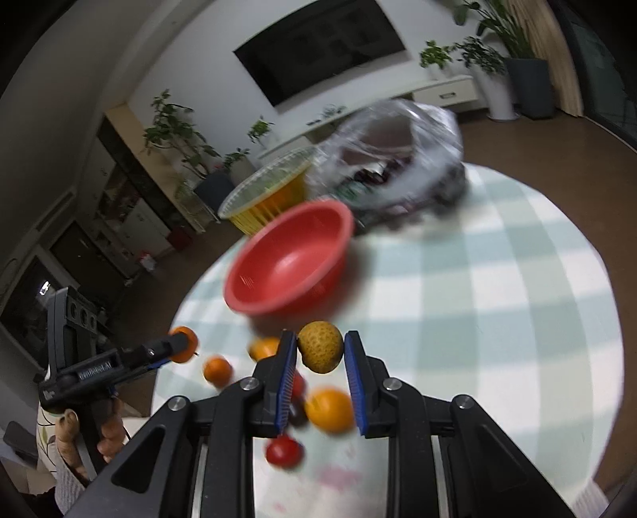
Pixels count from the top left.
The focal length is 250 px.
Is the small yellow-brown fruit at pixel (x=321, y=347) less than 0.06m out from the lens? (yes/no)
No

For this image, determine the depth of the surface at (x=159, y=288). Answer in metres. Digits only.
2.52

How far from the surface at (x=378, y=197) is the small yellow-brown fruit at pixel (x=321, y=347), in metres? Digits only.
0.22

